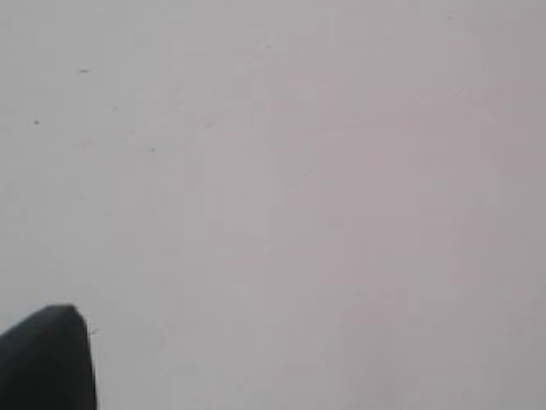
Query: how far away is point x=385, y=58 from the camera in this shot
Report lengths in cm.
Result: It's roughly 35.8 centimeters from the lens.
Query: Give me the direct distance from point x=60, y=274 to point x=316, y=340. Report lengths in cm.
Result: The distance is about 9.2 centimeters.
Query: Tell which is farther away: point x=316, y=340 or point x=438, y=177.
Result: Point x=438, y=177 is more distant.
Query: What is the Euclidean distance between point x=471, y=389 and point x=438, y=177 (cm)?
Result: ~8.9 centimeters
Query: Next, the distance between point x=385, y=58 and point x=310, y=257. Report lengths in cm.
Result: Best guess: 11.8 centimeters.
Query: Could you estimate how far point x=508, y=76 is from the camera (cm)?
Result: Its depth is about 34.3 centimeters.
